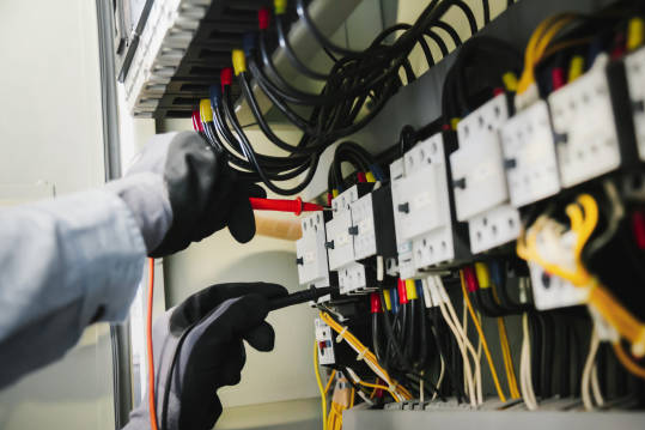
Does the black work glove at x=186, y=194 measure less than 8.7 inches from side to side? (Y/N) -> Y.
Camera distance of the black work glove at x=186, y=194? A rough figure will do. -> ~38 inches.
